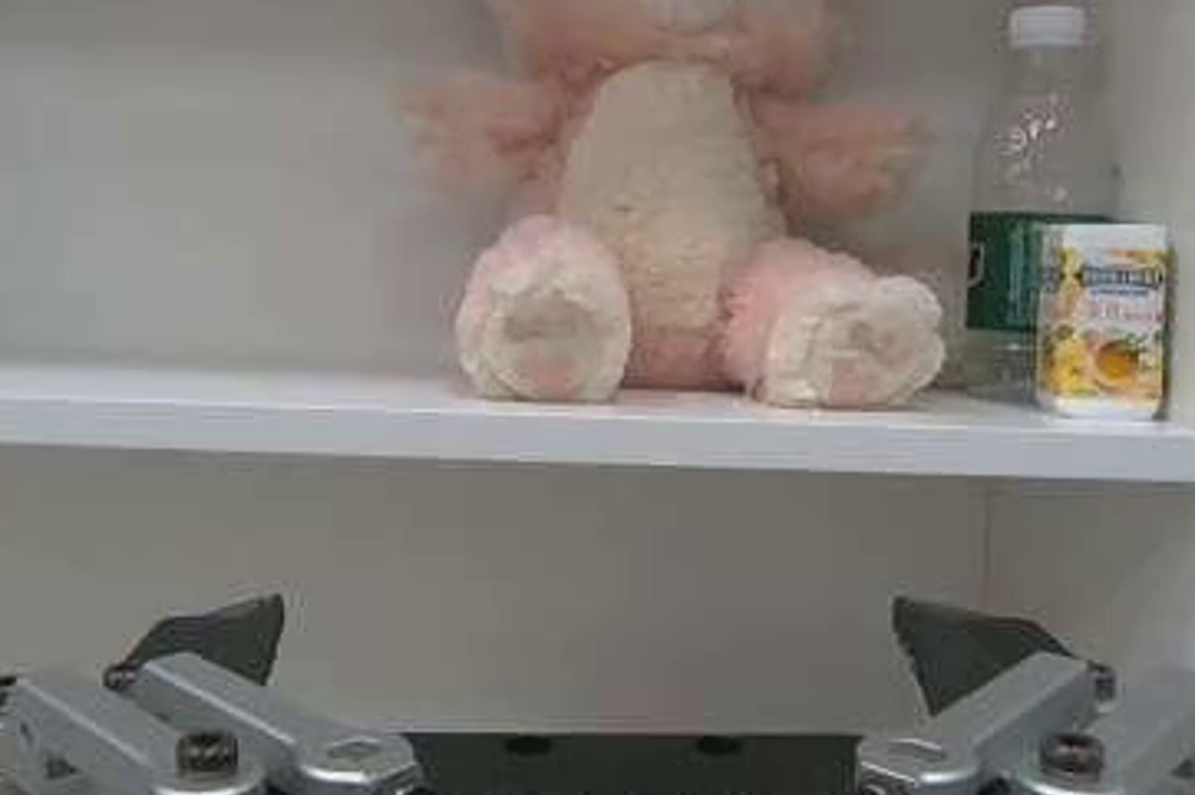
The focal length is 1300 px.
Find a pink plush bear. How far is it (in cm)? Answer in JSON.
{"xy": [658, 143], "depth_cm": 59.4}
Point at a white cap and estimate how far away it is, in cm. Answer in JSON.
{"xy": [1048, 21], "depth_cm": 57.7}
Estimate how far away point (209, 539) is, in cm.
72.2
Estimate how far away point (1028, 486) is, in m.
0.672
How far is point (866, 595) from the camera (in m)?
0.727
